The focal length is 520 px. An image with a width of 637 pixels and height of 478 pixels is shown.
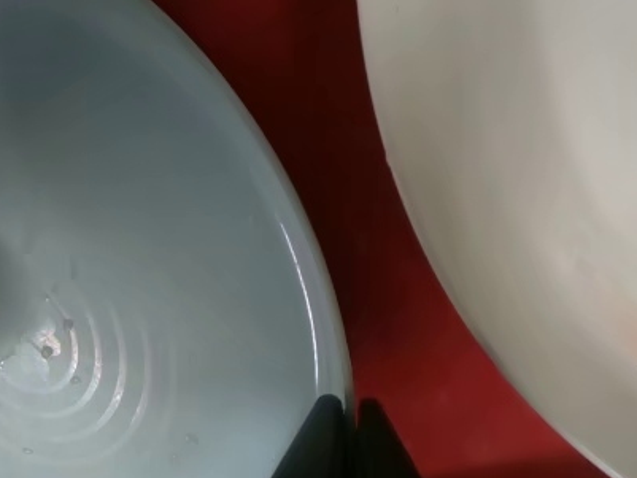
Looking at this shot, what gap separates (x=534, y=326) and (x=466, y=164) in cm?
2.8

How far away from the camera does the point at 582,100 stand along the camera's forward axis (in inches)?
2.86

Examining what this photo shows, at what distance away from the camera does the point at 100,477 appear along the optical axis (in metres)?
0.136

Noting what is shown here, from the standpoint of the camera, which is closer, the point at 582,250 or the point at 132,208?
the point at 582,250

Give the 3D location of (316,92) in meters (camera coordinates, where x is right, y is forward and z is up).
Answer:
(0.000, 0.097, 0.027)

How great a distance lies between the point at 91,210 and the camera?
0.116 m

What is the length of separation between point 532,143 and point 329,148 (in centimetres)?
3.8

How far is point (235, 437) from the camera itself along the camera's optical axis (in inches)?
4.76

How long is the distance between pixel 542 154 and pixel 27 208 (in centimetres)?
11.1

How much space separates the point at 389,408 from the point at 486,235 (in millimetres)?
47

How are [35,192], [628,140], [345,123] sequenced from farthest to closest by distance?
[35,192] → [345,123] → [628,140]

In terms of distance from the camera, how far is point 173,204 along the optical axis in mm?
111

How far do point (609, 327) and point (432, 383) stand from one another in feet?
0.120

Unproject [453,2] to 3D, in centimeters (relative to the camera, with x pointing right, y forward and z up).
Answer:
(1.9, 7.1, 3.3)

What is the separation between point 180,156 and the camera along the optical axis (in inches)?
4.21

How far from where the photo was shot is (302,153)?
100mm

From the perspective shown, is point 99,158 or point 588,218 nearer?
point 588,218

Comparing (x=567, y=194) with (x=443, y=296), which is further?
(x=443, y=296)

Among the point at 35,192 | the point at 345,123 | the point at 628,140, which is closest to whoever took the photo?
the point at 628,140

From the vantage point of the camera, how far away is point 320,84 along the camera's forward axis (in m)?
0.096

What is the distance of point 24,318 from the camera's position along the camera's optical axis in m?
0.131

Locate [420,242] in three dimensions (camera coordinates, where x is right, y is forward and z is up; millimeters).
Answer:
(18, 88, -1)
